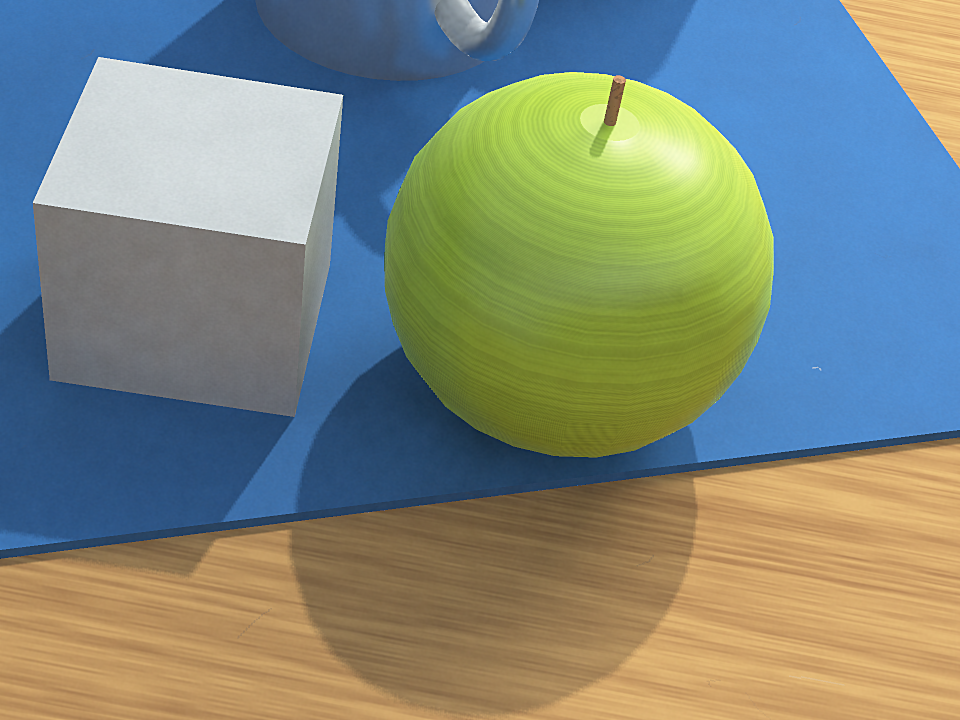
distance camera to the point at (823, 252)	412 mm
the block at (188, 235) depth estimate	315 mm
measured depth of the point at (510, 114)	316 mm
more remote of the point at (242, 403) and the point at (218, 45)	the point at (218, 45)
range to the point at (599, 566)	335 mm
